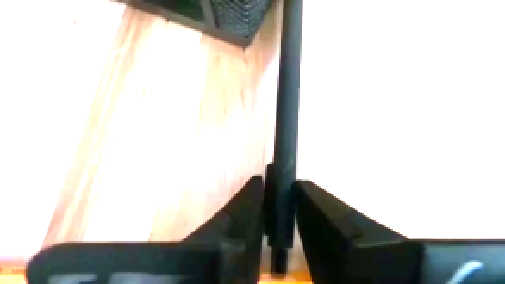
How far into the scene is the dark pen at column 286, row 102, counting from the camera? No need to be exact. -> Roughly 3 inches.
